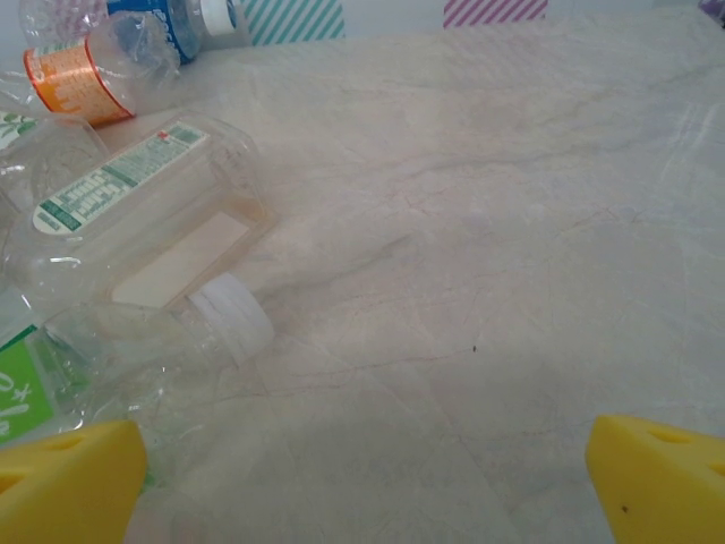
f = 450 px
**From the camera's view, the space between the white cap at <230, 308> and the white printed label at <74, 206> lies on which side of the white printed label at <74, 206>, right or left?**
right

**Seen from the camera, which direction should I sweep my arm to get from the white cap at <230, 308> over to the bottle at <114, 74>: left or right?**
left

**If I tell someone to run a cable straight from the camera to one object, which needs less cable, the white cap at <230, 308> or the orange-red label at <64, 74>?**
the white cap

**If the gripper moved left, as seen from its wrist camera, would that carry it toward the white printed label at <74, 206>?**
yes

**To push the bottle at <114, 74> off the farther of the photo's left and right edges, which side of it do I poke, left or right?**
left

